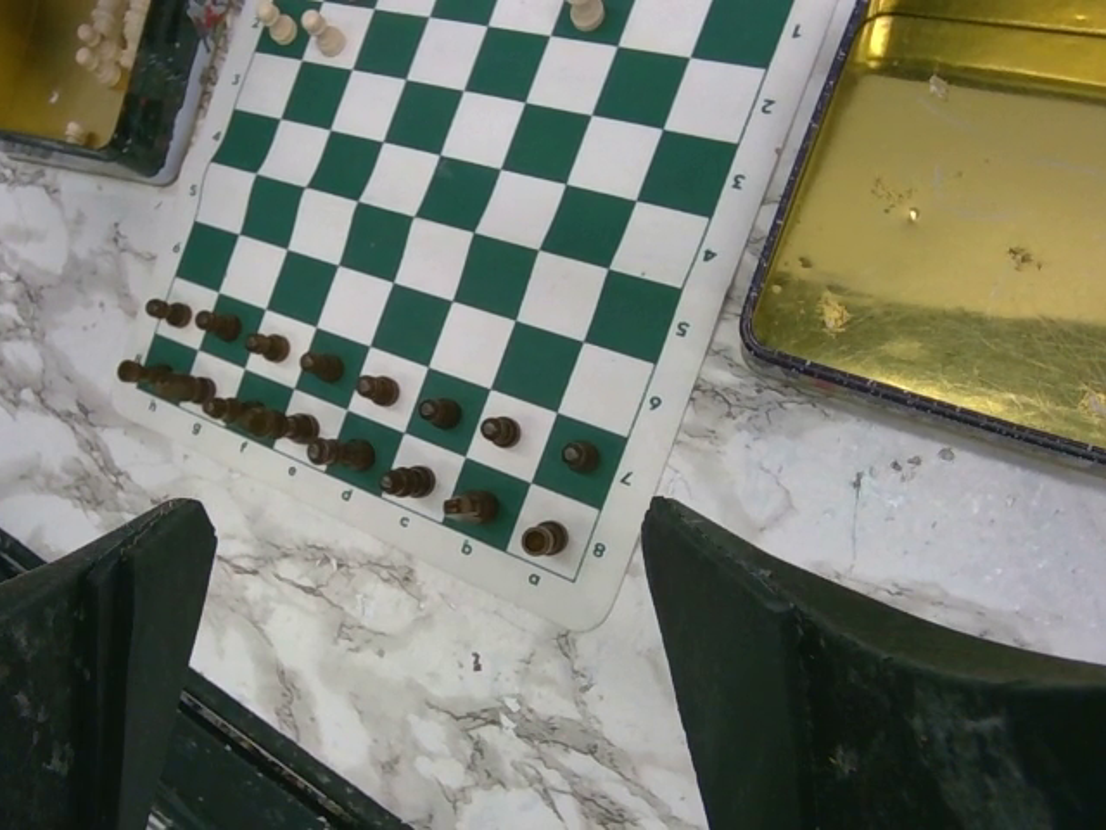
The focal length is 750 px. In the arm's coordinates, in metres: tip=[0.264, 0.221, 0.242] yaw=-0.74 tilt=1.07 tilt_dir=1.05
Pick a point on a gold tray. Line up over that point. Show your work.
Gold tray: at (966, 286)
Where the gripper would land: (614, 526)
Offset right in the image ≈ 0.152 m
Offset up in the image ≈ 0.096 m
Image right, in the arm's axes = (cos(yaw), sin(yaw)) = (cos(-0.74), sin(-0.74)) = (0.738, -0.674)
Image up, in the arm's axes = (-sin(yaw), cos(yaw)) = (0.674, 0.738)
Move = offset right * image right + offset up * image up = 0.152 * (0.738, -0.674) + 0.096 * (0.674, 0.738) = (0.177, -0.032) m
Target = tip + move = (0.264, 0.221) + (0.177, -0.032) = (0.441, 0.189) m
Length of the move = sqrt(0.177^2 + (-0.032)^2) = 0.180 m
Lined up before the move (within 0.02 m)? 0.180 >= 0.02, so no
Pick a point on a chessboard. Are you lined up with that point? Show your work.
Chessboard: at (422, 336)
Where the gripper would land: (614, 526)
Offset right in the image ≈ -0.097 m
Offset up in the image ≈ 0.101 m
Image right, in the arm's axes = (cos(yaw), sin(yaw)) = (cos(-0.74), sin(-0.74)) = (0.738, -0.674)
Image up, in the arm's axes = (-sin(yaw), cos(yaw)) = (0.674, 0.738)
Move = offset right * image right + offset up * image up = -0.097 * (0.738, -0.674) + 0.101 * (0.674, 0.738) = (-0.004, 0.140) m
Target = tip + move = (0.264, 0.221) + (-0.004, 0.140) = (0.260, 0.361) m
Length of the move = sqrt((-0.004)^2 + 0.140^2) = 0.140 m
Lined up (within 0.02 m)? 0.140 >= 0.02, so no
